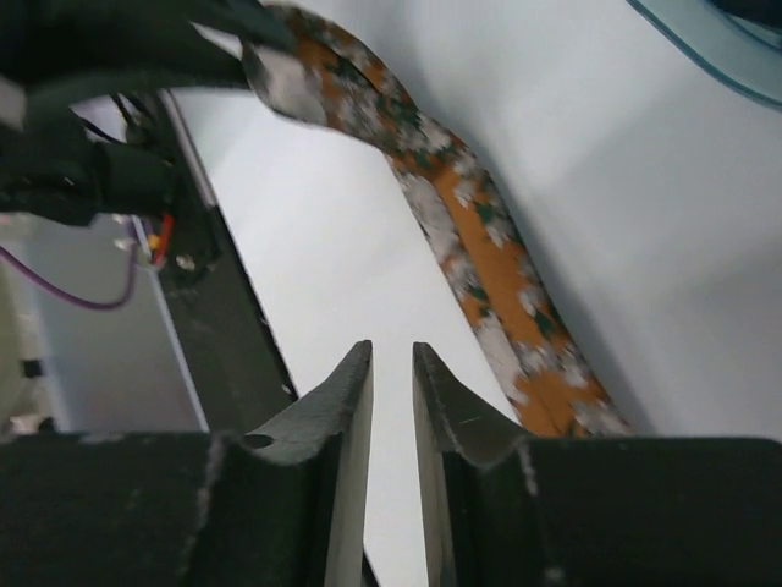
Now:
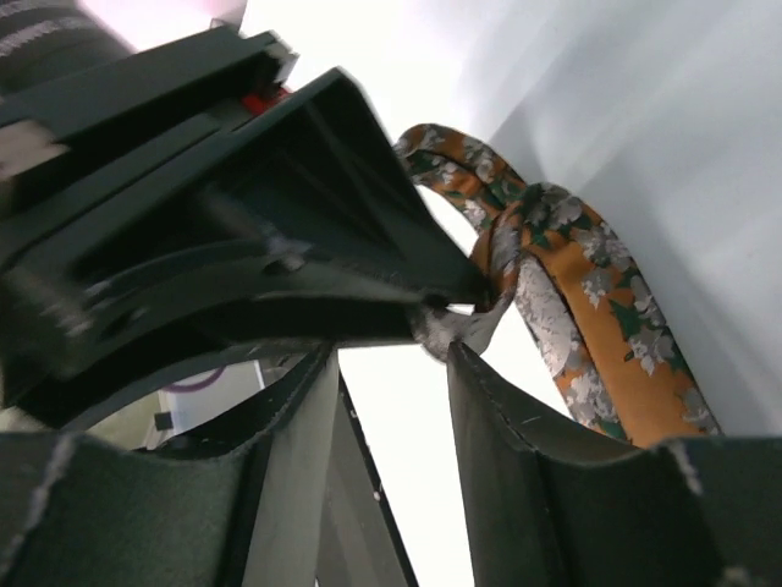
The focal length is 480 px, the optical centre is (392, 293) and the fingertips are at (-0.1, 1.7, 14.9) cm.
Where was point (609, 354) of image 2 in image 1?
[474, 238]
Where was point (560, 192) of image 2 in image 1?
[433, 125]
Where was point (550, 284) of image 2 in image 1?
[436, 195]
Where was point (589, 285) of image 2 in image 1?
[459, 192]
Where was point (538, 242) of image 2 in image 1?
[422, 165]
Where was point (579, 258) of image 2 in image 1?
[451, 173]
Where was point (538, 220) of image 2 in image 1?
[418, 147]
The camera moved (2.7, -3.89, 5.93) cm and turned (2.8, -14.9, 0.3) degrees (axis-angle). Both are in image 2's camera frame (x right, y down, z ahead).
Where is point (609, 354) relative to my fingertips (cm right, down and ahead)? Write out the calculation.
Match in image 1: (474, 238)
Lens distortion: small
Without the rotation = (474, 238) rotated by (-2.8, 14.9, -0.3) degrees = (611, 257)
Disparity in y = 257 - 354 = -97 px
Pixels from centre = 257 - 293 = -36 px
Depth = (focal length × move down - pixels from centre × move ahead) / disparity = (480 × (-3.89) - (-36) × 5.93) / (-97) = (-1867.2 - (-213.48)) / (-97) = -1653.72 / (-97) = 17.0 cm
Right of the camera = (x - centre x) × depth / focal length = (609 - 392) × 17.0 / 480 = 7.7 cm
Down from the camera = (y - centre y) × depth / focal length = (354 - 293) × 17.0 / 480 = 2.2 cm
From the fingertips = (right, down, depth) - fingertips = (7.7, 2.2, 17.0) - (-0.1, 1.7, 14.9) = (7.8, 0.5, 2.1) cm
Between the fingers? no
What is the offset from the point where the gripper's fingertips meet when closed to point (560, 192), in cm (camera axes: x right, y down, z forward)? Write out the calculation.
Match in image 1: (433, 125)
Lens distortion: small
Without the rotation = (433, 125) rotated by (-2.8, 14.9, -0.3) degrees = (562, 142)
Disparity in y = 142 - 192 = -50 px
Pixels from centre = 142 - 293 = -151 px
Depth = (focal length × move down - pixels from centre × move ahead) / disparity = (480 × (-3.89) - (-151) × 5.93) / (-50) = (-1867.2 - (-895.43)) / (-50) = -971.77 / (-50) = 19.4 cm
Right of the camera = (x - centre x) × depth / focal length = (560 - 392) × 19.4 / 480 = 6.8 cm
Down from the camera = (y - centre y) × depth / focal length = (192 - 293) × 19.4 / 480 = -4.1 cm
From the fingertips = (right, down, depth) - fingertips = (6.8, -4.1, 19.4) - (-0.1, 1.7, 14.9) = (6.9, -5.8, 4.5) cm
Between the fingers? no
